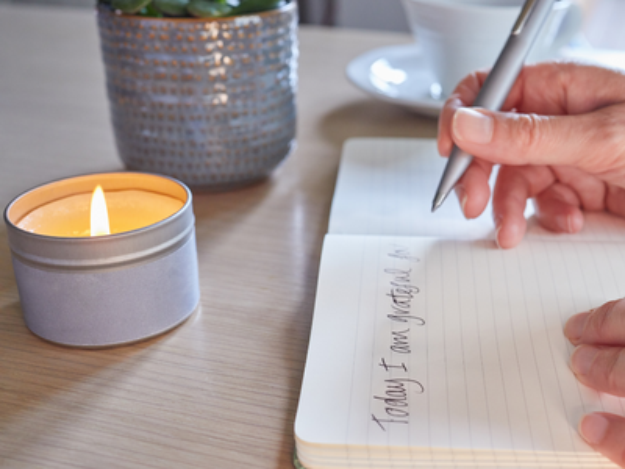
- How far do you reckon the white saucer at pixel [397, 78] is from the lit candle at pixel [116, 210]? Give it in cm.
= 24.4
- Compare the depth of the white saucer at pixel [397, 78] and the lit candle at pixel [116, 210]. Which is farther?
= white saucer
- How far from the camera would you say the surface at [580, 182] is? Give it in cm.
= 40.4
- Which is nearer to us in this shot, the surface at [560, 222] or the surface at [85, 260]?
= surface at [85, 260]
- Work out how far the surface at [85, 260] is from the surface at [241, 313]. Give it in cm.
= 6.0
